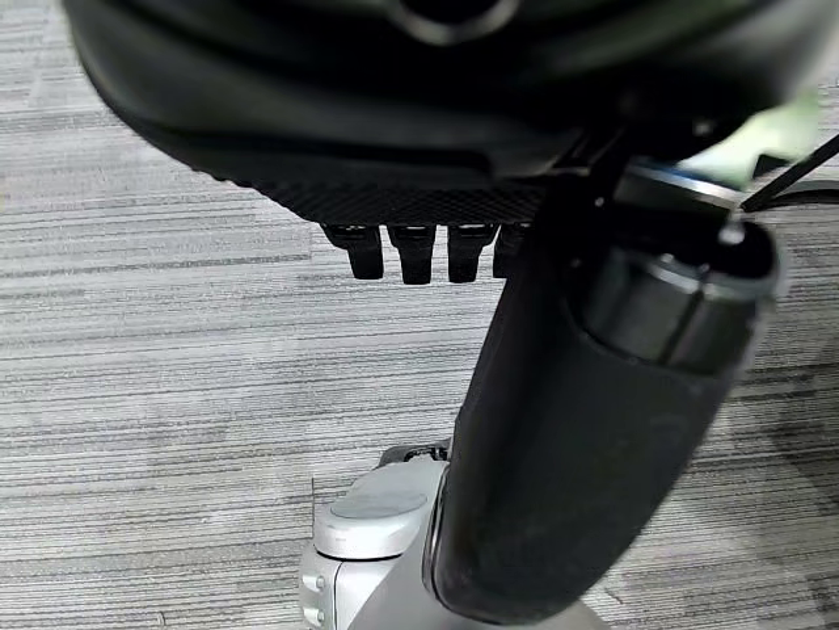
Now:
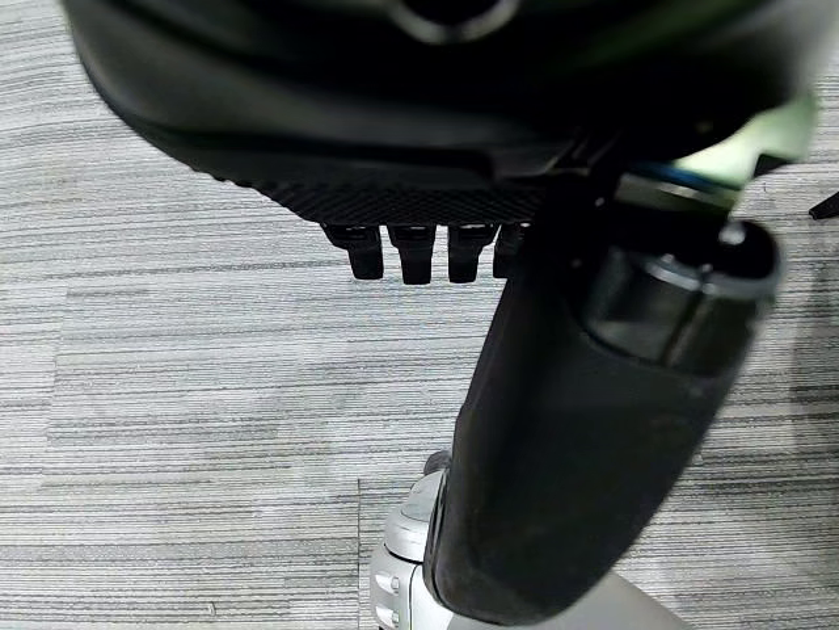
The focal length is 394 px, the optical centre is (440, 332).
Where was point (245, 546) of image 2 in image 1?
[194, 553]
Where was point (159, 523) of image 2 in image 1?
[102, 533]
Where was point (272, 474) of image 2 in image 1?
[221, 478]
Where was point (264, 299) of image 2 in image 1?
[208, 298]
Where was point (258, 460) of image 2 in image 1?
[206, 463]
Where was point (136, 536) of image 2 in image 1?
[78, 548]
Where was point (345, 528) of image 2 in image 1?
[299, 528]
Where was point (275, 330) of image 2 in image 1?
[222, 329]
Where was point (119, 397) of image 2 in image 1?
[55, 403]
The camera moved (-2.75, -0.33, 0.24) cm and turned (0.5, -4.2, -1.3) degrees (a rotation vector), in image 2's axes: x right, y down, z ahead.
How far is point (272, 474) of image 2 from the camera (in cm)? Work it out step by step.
Match in image 1: (221, 478)
Lens distortion: small
Corrected for the turn = (221, 478) rotated by (-0.5, 4.2, 1.3) degrees = (254, 472)
Disparity in x = 254 − 272 = -18 px
Pixels from centre = 254 − 440 = -186 px
Depth = (focal length × move right − pixels from centre × move ahead) ÷ disparity = (394 × (-2.75) − (-186) × 0.24) ÷ (-18) = (-1083.5 − (-44.64)) ÷ (-18) = -1038.86 ÷ (-18) = 57.7 cm
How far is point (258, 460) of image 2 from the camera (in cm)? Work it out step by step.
Match in image 1: (206, 463)
Lens distortion: small
Corrected for the turn = (206, 463) rotated by (-0.5, 4.2, 1.3) degrees = (240, 457)
Disparity in x = 240 − 258 = -18 px
Pixels from centre = 240 − 440 = -200 px
Depth = (focal length × move right − pixels from centre × move ahead) ÷ disparity = (394 × (-2.75) − (-200) × 0.24) ÷ (-18) = (-1083.5 − (-48)) ÷ (-18) = -1035.5 ÷ (-18) = 57.5 cm
